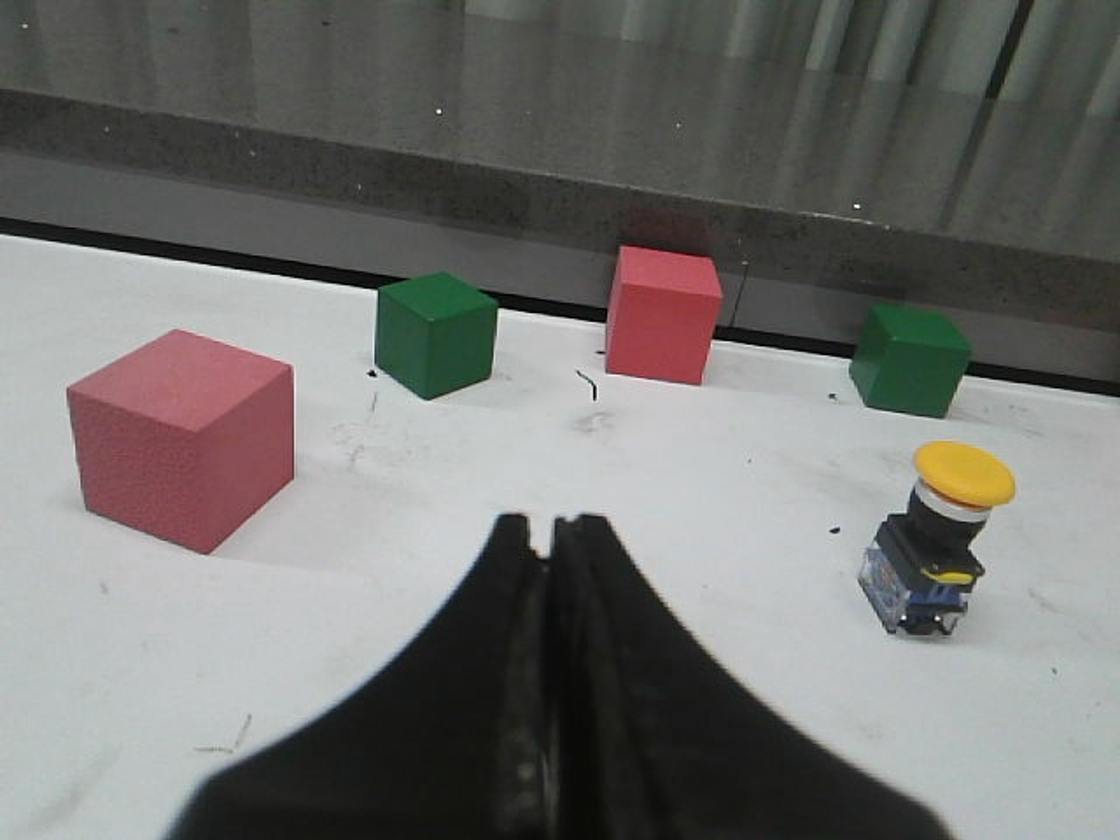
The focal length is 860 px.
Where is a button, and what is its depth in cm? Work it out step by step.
Pixel: (937, 534)
Opposite edges: (891, 633), (979, 448)
Apparent span = √((979 - 891)² + (633 - 448)²) = 205 px
Real span ≈ 8.3 cm
Depth = focal length · real span / apparent span = 860 · 8.3 / 205 = 34.8 cm
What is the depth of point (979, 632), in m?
0.364
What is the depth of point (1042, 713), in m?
0.330
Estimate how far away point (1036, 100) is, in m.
1.110
